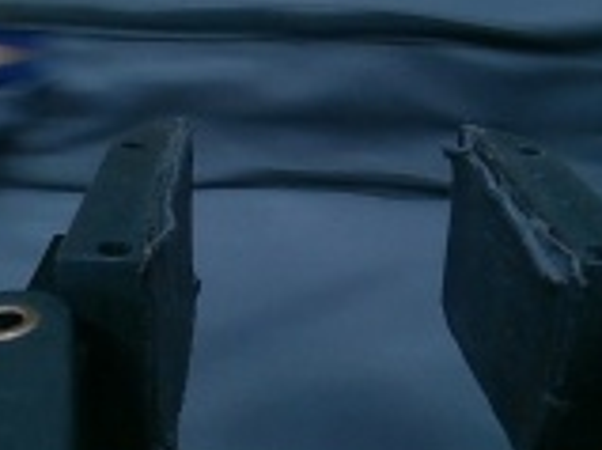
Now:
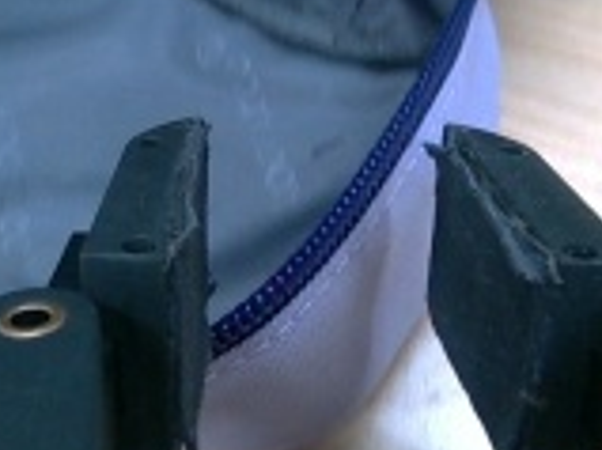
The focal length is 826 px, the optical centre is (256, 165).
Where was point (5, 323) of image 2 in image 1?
on the gripper
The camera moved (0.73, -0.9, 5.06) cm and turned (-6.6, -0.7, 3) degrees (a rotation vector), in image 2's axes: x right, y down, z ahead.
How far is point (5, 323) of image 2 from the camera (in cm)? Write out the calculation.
In image 1: it moves with the camera, so can't triangulate
Estimated depth ≈ 6.9 cm
